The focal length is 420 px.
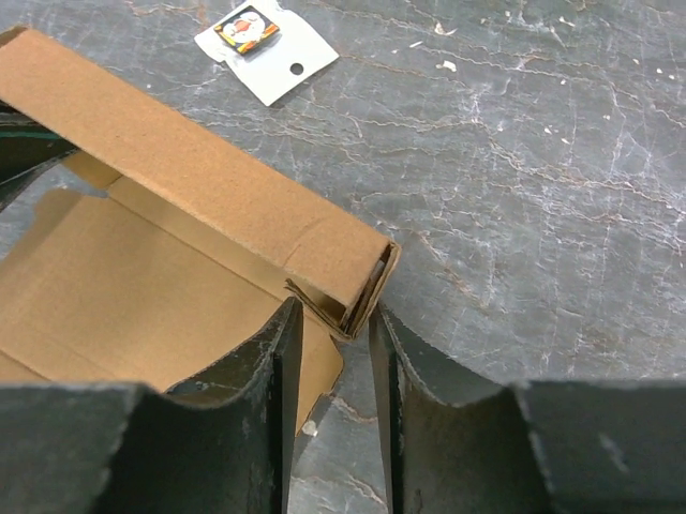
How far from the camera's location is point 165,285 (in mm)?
195

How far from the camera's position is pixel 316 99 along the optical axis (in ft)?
0.745

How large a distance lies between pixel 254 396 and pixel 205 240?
5.67 inches

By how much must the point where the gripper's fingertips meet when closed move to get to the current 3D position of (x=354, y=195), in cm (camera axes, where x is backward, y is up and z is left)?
(-6.3, 5.0, -0.9)

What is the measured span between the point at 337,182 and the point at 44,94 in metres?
0.127

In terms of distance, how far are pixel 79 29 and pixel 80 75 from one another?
0.155 m

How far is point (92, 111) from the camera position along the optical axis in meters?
0.121

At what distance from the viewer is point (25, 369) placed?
0.604ft

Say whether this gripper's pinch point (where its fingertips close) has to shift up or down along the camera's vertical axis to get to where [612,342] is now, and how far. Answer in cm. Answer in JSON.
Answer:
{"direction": "down", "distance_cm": 2.1}

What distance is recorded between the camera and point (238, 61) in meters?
0.226

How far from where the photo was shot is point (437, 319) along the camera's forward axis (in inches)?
7.74

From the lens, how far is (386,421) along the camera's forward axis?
0.093 m

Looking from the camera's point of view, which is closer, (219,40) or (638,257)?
(638,257)

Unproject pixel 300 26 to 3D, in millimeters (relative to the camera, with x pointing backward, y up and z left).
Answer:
(-232, 129, 23)

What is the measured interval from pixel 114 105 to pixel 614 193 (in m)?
0.227

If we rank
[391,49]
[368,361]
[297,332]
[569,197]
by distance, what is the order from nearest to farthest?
1. [297,332]
2. [368,361]
3. [569,197]
4. [391,49]

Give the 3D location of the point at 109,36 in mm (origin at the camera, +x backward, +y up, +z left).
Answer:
(-238, 127, 133)

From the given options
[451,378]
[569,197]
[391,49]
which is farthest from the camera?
[391,49]

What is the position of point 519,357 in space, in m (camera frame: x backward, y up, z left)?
(-0.192, -0.046, -0.082)

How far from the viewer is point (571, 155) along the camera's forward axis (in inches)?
8.60

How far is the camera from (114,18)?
24.2cm

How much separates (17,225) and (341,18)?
206 millimetres

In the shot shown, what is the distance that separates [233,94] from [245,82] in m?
0.011

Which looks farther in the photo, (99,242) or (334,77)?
(334,77)

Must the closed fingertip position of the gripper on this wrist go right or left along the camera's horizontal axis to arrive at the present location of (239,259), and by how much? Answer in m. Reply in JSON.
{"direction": "left", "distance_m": 0.046}

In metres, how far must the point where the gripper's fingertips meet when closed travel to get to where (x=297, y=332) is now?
0.030
